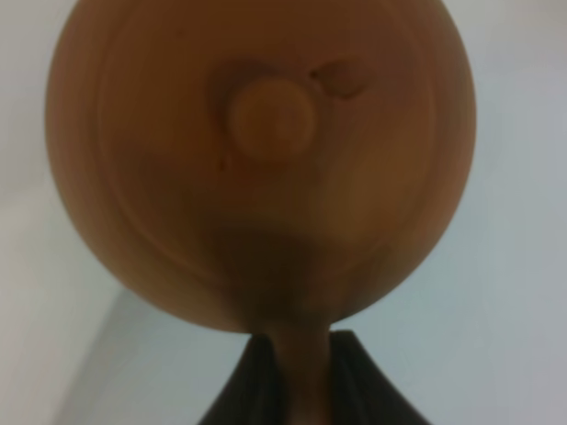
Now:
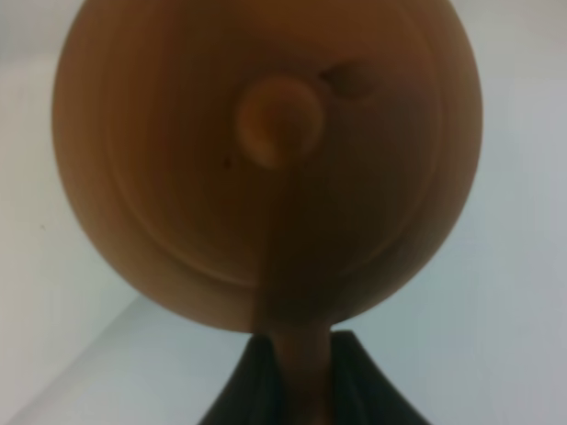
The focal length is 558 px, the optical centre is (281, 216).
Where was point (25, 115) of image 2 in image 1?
out of view
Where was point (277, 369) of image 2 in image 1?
on the gripper
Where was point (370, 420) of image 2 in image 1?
on the gripper
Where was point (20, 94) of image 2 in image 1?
out of view
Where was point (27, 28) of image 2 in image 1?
out of view
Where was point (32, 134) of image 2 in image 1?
out of view
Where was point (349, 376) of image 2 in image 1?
on the gripper
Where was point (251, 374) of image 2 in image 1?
on the gripper
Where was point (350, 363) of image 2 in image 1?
on the gripper
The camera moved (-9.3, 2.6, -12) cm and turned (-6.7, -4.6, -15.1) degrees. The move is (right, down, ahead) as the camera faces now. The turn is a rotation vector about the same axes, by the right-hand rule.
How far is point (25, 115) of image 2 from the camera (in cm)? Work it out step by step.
Same point in image 1: out of view, so can't triangulate
Estimated depth ~ 22.3 cm
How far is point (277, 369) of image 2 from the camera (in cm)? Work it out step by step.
Same point in image 1: it moves with the camera, so can't triangulate
Estimated depth ~ 10.1 cm
